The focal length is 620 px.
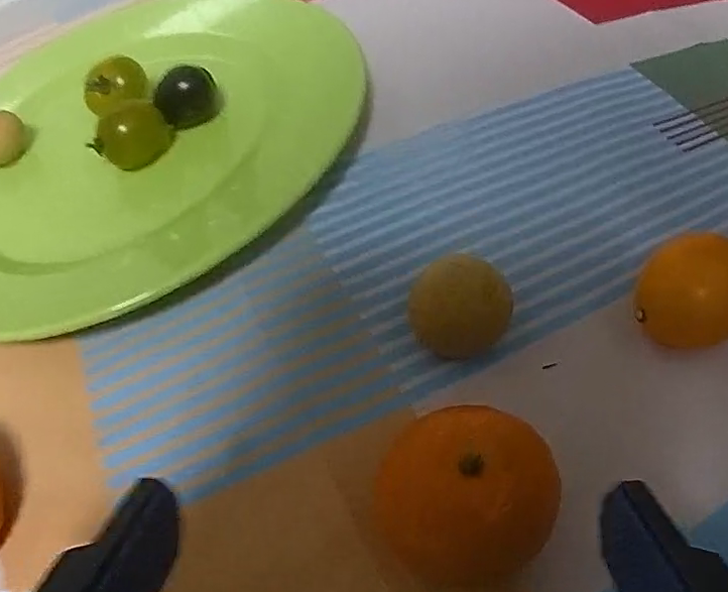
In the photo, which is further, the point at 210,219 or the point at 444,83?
the point at 444,83

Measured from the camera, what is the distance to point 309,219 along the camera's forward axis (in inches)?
8.17

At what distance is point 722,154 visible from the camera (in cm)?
21.0

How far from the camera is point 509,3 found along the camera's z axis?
29.3 cm

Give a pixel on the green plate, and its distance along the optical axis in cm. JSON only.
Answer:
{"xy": [74, 261], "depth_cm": 20.3}

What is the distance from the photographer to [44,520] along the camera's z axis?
150 millimetres

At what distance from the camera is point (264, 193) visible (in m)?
0.197

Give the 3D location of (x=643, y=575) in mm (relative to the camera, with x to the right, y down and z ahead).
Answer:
(45, 44, 84)

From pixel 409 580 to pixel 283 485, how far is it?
40 mm

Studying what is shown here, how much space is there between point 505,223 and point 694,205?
2.77 inches

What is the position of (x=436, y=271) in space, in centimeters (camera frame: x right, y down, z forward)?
(1.9, -0.6, 15.9)

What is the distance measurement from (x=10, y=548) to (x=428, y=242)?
15.8 cm

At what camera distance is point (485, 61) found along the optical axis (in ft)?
0.850

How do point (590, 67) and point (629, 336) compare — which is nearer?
point (629, 336)

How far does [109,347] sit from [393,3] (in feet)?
0.748

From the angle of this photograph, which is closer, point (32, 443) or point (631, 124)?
point (32, 443)

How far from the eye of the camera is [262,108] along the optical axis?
240mm

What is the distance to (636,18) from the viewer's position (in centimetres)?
27.8
